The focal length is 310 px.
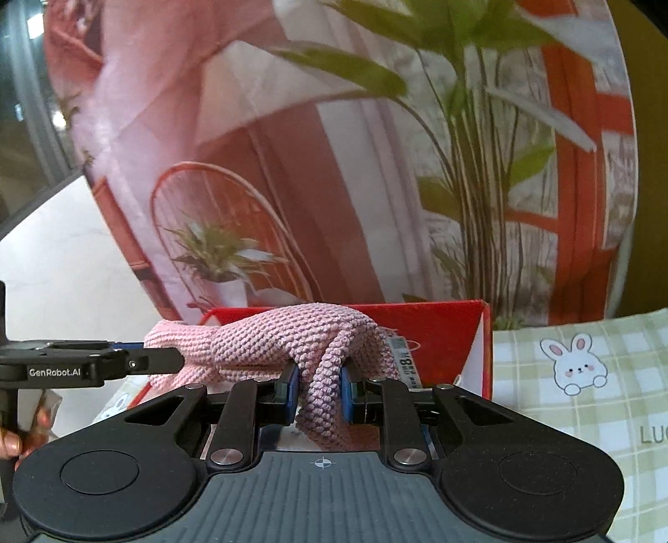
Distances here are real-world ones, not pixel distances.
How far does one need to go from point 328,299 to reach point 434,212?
0.25 meters

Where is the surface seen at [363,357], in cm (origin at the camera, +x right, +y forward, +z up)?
(1.8, 12.5, -2.7)

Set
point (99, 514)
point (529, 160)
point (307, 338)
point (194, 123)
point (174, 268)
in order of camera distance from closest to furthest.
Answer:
1. point (99, 514)
2. point (307, 338)
3. point (529, 160)
4. point (194, 123)
5. point (174, 268)

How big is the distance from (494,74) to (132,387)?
0.73 m

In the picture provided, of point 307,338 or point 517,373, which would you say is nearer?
point 307,338

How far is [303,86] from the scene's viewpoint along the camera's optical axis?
322mm

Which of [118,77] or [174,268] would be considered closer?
[118,77]

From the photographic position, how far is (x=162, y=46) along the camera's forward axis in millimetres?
348

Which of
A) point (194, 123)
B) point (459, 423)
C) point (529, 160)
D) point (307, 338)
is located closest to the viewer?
point (459, 423)

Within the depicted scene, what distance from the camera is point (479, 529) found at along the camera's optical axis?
3.5 centimetres

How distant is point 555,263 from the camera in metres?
0.32

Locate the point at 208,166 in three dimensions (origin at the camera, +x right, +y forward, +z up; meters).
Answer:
(-0.183, 0.455, 0.204)

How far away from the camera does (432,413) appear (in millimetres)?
76

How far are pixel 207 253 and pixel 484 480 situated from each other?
0.61 metres

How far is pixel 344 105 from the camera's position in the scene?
32.5 centimetres

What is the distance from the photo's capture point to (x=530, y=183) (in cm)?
29.3

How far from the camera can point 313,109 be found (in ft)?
1.11

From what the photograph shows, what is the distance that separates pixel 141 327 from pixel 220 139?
3.075ft

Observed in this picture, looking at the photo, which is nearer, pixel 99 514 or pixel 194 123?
pixel 99 514

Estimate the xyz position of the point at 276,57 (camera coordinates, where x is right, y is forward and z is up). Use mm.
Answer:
(-54, 304, 290)

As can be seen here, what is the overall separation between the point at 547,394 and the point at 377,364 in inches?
9.82

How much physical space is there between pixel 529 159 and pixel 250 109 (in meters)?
0.36

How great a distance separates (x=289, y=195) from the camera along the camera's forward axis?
0.43 meters
